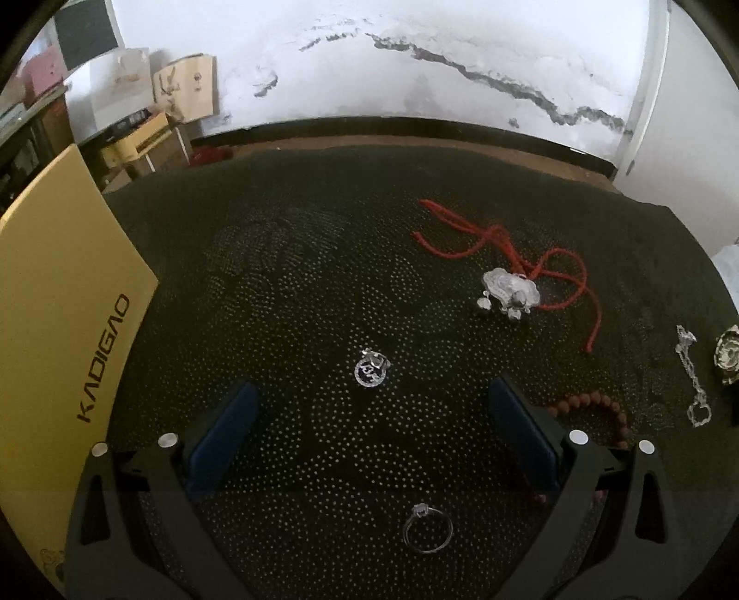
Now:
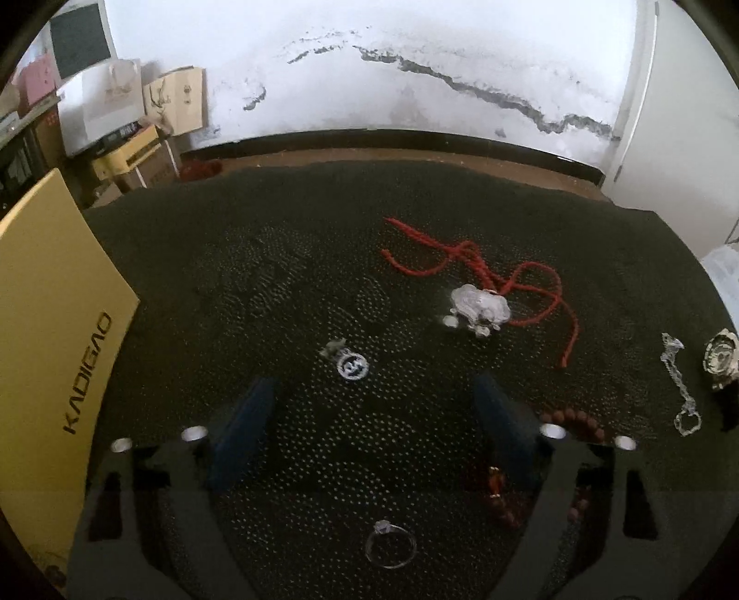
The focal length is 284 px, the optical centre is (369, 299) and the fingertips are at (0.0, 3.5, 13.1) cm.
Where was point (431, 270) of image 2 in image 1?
[463, 253]
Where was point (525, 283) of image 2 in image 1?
[552, 270]
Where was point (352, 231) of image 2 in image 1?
[381, 213]
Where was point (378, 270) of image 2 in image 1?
[410, 252]
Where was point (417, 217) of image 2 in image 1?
[445, 200]
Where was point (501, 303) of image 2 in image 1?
[531, 287]
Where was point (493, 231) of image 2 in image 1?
[521, 217]
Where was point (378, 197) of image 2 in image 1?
[404, 180]
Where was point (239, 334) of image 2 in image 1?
[269, 315]
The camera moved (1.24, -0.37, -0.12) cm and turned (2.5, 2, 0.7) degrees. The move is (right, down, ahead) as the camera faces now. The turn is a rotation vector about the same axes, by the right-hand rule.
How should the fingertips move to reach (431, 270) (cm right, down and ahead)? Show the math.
In image 1: (463, 253)
Lens distortion: too large to triangulate
Depth ~ 16.2 cm
Right of the camera = (x - centre x) * depth / focal length = (431 - 369) * 16.2 / 284 = 3.5 cm
Down from the camera = (y - centre y) * depth / focal length = (270 - 299) * 16.2 / 284 = -1.7 cm
Offset = (right, down, depth) - fingertips = (3.5, -1.7, 16.2) - (0.0, 3.5, 13.1) = (3.5, -5.2, 3.1) cm
Between the fingers? no
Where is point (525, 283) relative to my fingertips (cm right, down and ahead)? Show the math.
In image 1: (552, 270)
Lens distortion: too large to triangulate
Depth ~ 15.8 cm
Right of the camera ~ 9.7 cm
Down from the camera ~ -1.0 cm
Offset = (right, down, depth) - fingertips = (9.7, -1.0, 15.8) - (0.0, 3.5, 13.1) = (9.7, -4.5, 2.7) cm
Between the fingers? no
